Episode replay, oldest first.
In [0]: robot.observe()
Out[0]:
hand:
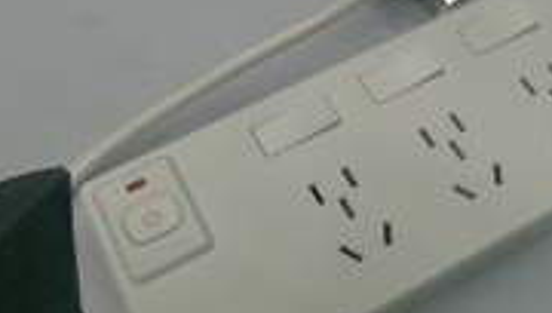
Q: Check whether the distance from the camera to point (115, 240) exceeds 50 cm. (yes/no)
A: No.
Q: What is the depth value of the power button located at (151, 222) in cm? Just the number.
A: 21.6
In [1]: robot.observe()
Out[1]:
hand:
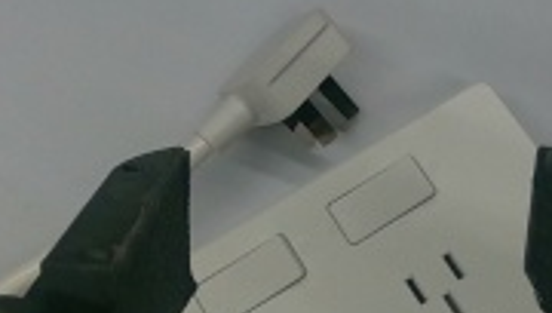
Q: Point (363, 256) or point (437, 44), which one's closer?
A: point (363, 256)
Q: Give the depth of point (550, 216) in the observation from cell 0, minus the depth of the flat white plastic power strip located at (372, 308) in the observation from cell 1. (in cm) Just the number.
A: 3.9
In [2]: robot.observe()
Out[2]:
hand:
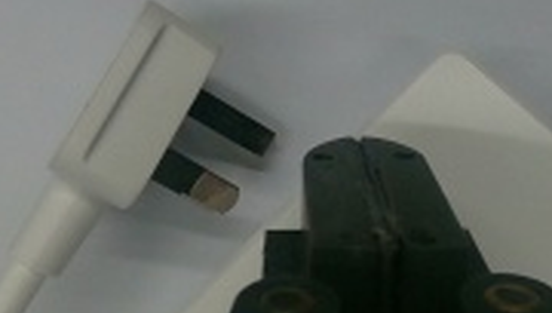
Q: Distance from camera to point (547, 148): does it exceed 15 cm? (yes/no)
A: No.
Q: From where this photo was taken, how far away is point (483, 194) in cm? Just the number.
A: 10.9
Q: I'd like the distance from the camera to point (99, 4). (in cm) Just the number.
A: 15.6
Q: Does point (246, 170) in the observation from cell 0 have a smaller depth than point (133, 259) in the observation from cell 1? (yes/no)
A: No.
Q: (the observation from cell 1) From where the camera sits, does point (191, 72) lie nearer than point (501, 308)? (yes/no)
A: No.
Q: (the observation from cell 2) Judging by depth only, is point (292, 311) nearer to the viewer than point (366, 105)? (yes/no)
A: Yes.
